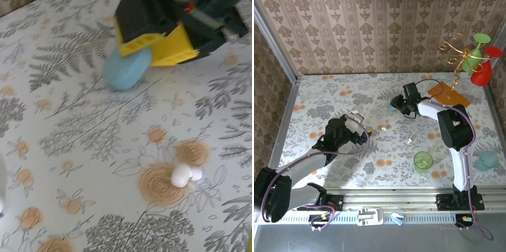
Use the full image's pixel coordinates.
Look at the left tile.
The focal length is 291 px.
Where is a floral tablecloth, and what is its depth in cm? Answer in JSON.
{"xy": [79, 132], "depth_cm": 29.9}
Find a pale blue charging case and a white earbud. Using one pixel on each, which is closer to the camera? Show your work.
Pale blue charging case: pixel (125, 70), depth ≈ 30.2 cm
White earbud: pixel (183, 174), depth ≈ 23.8 cm
Compare the depths: 23.8 < 30.2
Closer: white earbud
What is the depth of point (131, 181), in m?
0.255
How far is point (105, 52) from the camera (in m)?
0.376
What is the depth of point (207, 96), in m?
0.303
